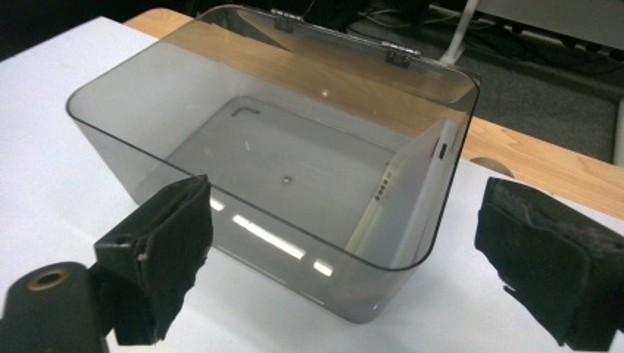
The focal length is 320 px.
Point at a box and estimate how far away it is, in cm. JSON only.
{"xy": [317, 118], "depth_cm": 33.7}
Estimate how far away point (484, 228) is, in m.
0.087
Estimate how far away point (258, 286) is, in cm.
22.8
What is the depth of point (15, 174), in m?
0.281
